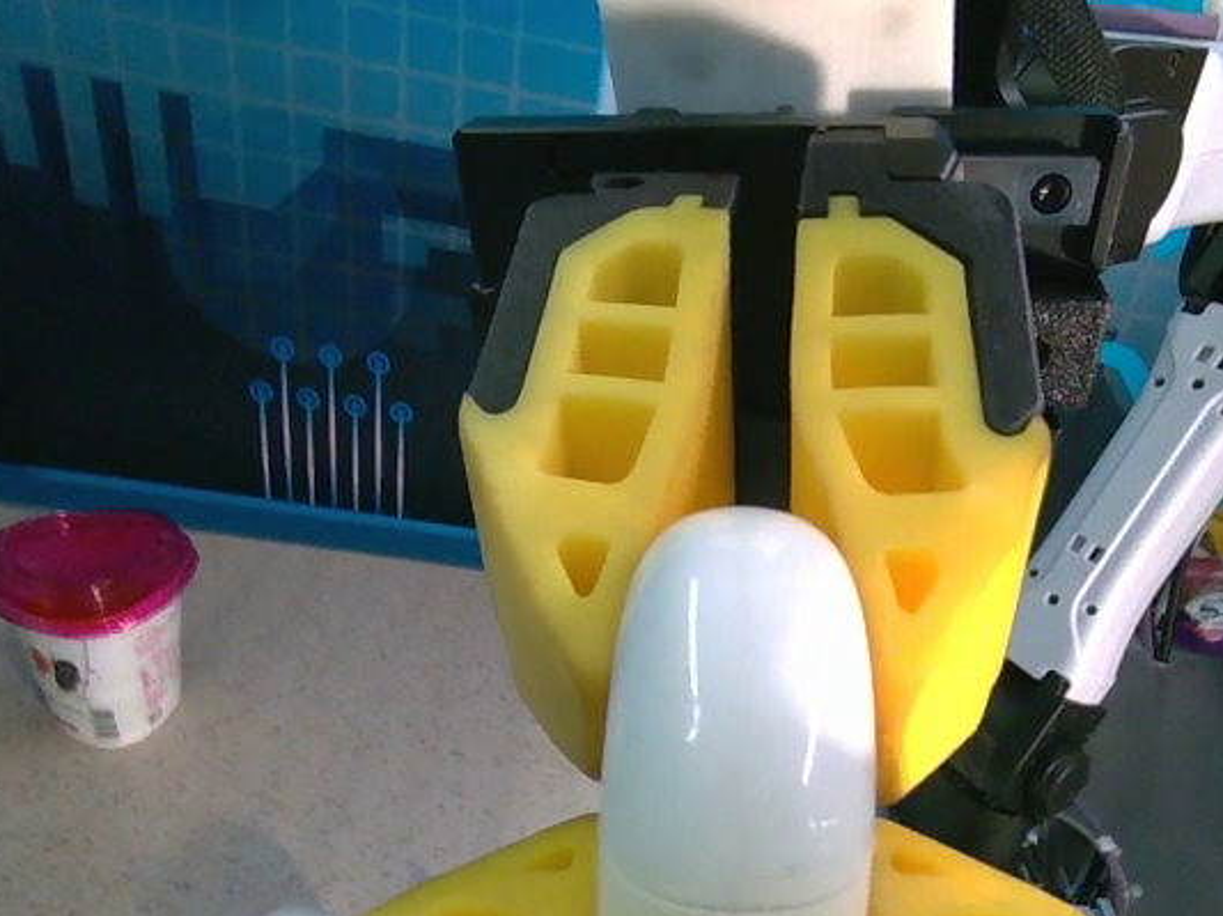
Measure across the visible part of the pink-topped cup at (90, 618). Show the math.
True span ≈ 12.7 cm
Endpoints: (90, 513), (90, 744)
Span in pixels = 744 - 513 = 231 px
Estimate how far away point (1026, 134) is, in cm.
13.3
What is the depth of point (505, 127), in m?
0.13
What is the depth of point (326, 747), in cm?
52.1
